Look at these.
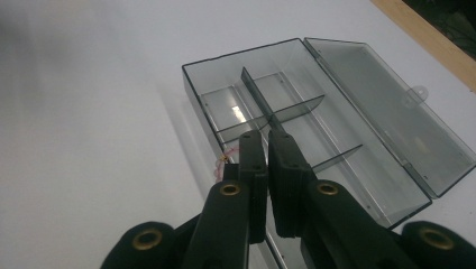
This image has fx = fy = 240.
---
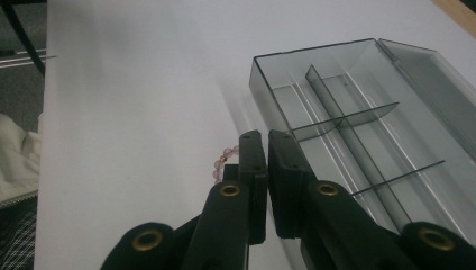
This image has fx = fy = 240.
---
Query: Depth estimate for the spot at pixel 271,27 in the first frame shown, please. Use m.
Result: ~0.323 m
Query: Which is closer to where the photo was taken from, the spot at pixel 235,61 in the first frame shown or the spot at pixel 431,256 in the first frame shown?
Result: The spot at pixel 431,256 in the first frame shown
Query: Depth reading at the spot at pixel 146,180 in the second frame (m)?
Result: ~0.181 m
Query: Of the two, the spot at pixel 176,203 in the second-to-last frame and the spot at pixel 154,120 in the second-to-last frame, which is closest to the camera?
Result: The spot at pixel 176,203 in the second-to-last frame
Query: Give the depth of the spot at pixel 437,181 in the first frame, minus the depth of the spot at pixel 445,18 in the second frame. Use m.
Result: -0.115 m
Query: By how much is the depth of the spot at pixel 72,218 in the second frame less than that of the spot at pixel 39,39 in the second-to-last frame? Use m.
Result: 0.099 m
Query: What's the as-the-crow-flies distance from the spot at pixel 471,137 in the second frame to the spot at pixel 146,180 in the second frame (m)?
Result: ~0.302 m
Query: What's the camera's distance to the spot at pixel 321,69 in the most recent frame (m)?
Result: ~0.238 m
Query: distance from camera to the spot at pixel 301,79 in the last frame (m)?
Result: ~0.242 m
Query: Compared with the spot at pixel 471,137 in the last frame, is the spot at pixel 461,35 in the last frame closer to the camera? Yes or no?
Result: No
